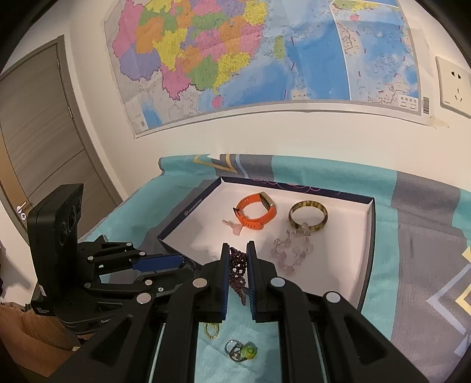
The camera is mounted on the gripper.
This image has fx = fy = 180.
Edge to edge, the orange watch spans 0.062 meters.
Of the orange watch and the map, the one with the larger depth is the map.
